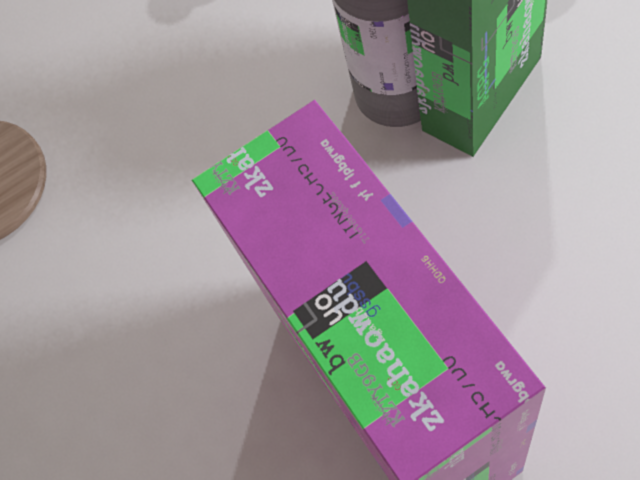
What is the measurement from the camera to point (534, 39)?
571 mm

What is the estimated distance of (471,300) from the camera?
0.349m

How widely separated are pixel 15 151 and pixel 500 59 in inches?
13.12

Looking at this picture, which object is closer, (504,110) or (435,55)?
(435,55)

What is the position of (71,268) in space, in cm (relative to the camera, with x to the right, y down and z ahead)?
(-16.2, 1.9, 60.2)

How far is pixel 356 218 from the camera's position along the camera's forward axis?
37.0 centimetres

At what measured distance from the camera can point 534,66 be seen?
604 mm

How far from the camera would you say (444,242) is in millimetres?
568

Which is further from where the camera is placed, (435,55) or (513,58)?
(513,58)

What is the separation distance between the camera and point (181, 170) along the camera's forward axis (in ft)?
2.028

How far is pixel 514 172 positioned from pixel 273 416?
0.213 meters

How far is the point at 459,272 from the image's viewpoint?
0.559 m

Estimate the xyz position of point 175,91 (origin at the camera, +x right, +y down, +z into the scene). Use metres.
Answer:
(-0.101, -0.104, 0.644)

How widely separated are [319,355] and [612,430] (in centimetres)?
23.6

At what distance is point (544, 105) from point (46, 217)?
0.338 meters

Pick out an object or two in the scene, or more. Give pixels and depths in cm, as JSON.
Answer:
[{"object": "box", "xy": [374, 306], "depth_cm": 35.4}]

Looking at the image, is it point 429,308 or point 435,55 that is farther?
point 435,55

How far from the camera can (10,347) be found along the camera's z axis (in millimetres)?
587
